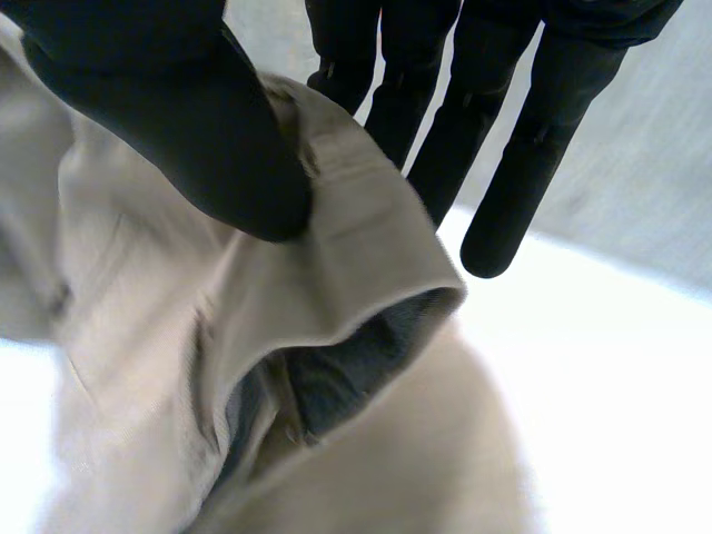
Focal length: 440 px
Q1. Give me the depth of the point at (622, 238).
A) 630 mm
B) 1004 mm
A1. A)

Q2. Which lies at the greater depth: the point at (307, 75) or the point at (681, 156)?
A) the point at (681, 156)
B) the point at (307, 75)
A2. B)

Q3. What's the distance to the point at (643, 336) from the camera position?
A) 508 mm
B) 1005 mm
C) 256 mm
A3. A)

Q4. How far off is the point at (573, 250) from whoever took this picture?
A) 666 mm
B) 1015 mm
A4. A)

